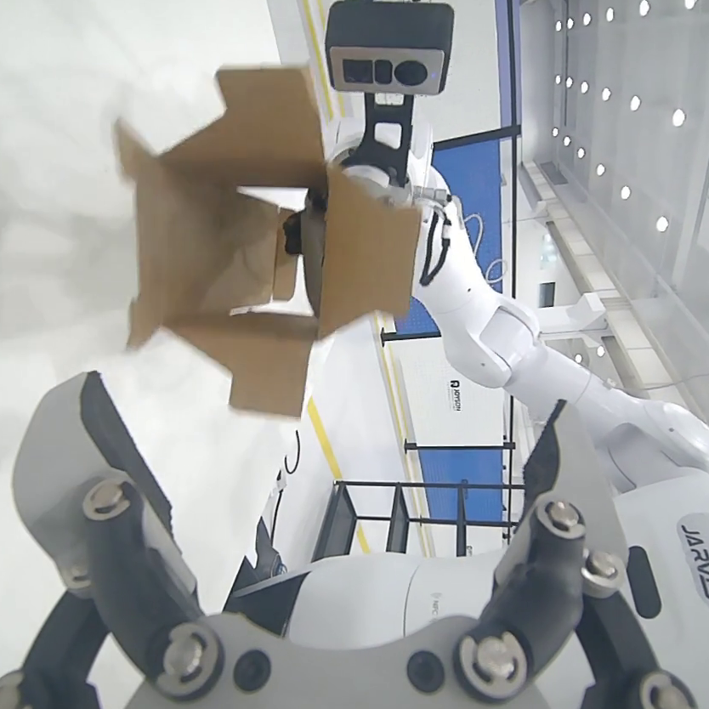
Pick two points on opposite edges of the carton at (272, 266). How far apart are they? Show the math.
Physical size ≈ 13.5 cm
Endpoints: (260, 68), (282, 415)
Size in the image = sqrt((282 - 260)^2 + (415 - 68)^2) = 348 px
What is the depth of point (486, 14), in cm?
218.7
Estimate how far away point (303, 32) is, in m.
2.28
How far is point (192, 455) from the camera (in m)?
0.38
